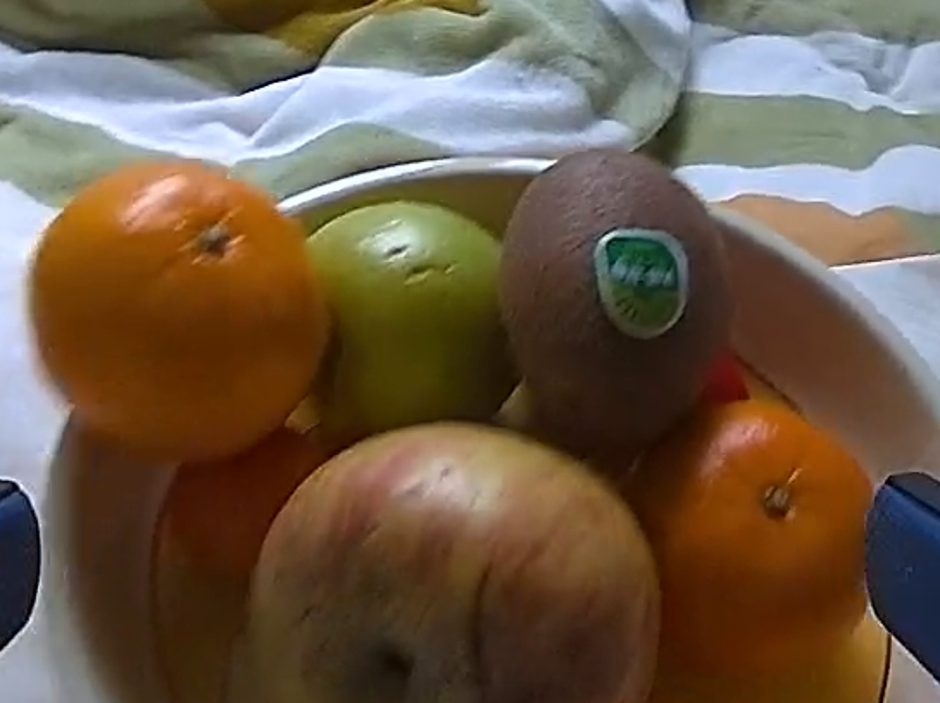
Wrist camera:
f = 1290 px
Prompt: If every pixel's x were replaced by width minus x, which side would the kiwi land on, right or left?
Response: left

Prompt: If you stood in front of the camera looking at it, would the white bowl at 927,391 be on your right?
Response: no

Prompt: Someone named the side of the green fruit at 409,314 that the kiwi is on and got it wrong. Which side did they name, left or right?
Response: left

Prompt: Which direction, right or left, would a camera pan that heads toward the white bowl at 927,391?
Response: right

